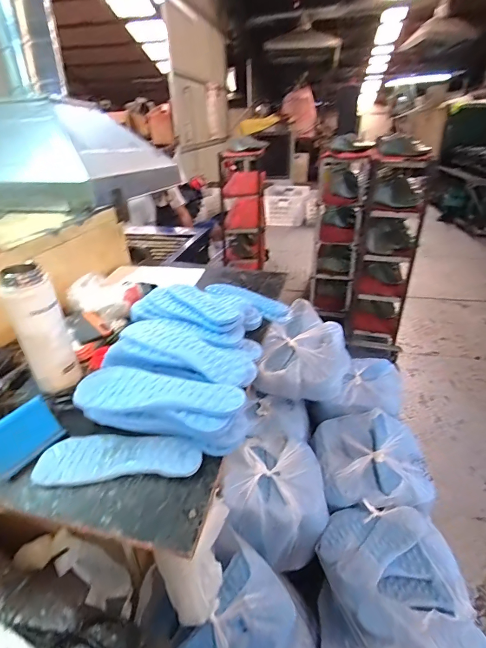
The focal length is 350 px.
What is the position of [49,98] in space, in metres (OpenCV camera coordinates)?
(-0.702, -0.819, 1.265)

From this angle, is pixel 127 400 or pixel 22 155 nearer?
pixel 127 400

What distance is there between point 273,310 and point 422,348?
1.550 meters

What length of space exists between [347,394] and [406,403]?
643 millimetres

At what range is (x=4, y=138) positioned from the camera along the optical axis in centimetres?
130.7

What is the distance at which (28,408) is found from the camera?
541 mm

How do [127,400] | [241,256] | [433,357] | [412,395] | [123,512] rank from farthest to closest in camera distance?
[241,256] → [433,357] → [412,395] → [127,400] → [123,512]

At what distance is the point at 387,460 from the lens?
0.967 m

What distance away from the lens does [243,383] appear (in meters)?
0.566

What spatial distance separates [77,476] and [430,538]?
792 millimetres

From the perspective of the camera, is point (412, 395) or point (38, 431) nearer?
point (38, 431)

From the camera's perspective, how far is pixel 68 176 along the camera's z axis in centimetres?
137.3

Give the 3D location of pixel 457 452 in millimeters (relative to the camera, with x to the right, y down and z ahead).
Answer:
(899, 536, 1458)

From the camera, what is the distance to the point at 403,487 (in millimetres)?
911

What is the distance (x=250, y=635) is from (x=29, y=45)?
1815mm

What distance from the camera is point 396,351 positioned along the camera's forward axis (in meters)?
1.946

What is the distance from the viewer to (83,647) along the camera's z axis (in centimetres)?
48.0

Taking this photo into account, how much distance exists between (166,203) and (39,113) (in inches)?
52.65

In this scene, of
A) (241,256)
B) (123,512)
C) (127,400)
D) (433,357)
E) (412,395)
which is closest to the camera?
(123,512)

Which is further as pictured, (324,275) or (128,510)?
(324,275)

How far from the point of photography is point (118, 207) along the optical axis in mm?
1195

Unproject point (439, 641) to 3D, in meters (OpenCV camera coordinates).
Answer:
(0.388, 0.626, 0.687)

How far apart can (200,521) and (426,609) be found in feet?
2.053
